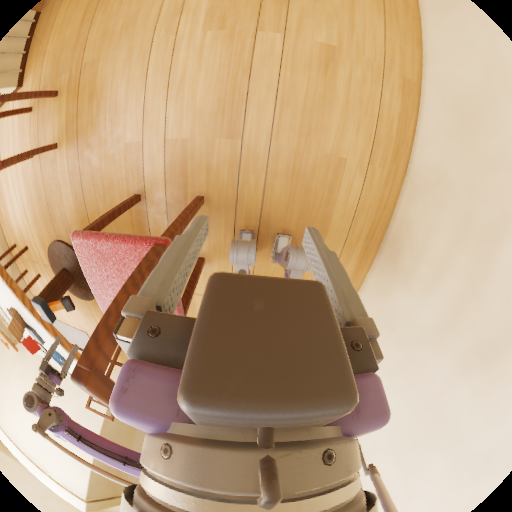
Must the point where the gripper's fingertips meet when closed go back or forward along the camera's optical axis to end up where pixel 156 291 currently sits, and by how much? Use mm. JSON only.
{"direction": "back", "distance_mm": 85}

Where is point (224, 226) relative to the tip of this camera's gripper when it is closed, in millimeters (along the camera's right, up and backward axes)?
(-172, 138, -909)

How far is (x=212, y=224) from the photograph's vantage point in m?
1.07

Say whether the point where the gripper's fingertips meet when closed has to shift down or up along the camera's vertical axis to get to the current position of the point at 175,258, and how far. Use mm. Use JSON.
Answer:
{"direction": "down", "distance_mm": 24}

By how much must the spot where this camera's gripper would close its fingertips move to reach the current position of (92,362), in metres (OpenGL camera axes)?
(-0.272, -0.199, -0.055)

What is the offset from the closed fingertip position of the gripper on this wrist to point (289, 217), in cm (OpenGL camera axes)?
(17.6, 18.1, -87.5)

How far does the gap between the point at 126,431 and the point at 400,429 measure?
12.113 feet

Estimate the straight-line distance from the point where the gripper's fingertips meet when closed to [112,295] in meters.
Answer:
0.80

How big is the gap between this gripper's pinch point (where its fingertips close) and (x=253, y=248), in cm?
53.7

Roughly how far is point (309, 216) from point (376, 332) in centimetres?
101.9

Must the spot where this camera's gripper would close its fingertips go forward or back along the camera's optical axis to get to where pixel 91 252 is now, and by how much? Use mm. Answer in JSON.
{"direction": "forward", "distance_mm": 391}

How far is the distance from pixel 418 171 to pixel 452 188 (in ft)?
0.86

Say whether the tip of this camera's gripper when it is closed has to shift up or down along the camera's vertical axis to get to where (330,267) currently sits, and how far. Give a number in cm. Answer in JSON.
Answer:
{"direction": "down", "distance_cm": 2.9}

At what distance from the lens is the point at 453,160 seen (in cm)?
50.4

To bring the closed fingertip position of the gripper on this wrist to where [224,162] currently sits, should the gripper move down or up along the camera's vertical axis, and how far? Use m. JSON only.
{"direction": "up", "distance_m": 0.426}

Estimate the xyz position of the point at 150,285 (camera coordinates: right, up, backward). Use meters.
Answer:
(-0.050, -0.014, -0.085)

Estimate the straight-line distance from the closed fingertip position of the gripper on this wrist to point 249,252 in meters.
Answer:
0.54

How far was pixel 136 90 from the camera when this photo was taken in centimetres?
64.1

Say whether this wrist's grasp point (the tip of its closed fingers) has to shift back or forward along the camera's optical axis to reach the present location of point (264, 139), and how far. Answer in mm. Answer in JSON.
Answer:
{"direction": "forward", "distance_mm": 657}

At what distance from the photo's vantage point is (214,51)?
56.7cm
